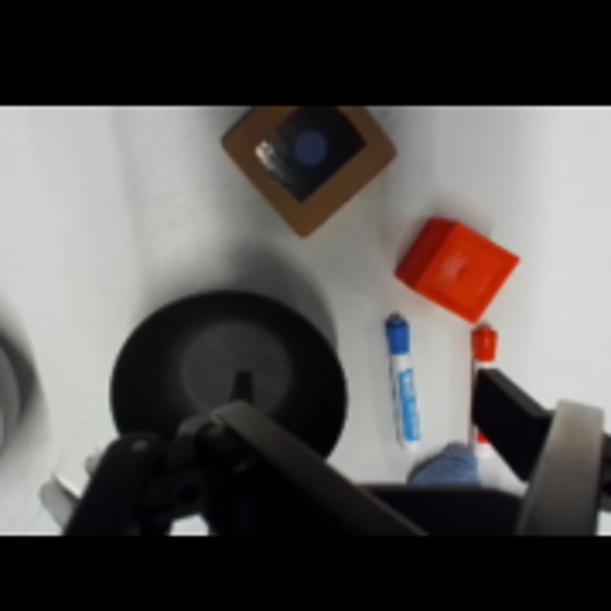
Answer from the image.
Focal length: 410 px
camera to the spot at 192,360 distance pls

~34.6 cm

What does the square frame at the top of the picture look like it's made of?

Wood or cardboard

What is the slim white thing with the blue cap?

It is a marker pen.

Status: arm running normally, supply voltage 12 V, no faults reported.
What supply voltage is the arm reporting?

The arm is reporting a supply voltage of 12 V.

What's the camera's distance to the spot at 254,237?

~33.1 cm

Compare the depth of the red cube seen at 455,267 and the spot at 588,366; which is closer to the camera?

the red cube seen at 455,267

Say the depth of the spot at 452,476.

~36.2 cm

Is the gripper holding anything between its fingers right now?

No, the gripper's fingers look open with nothing held between them.

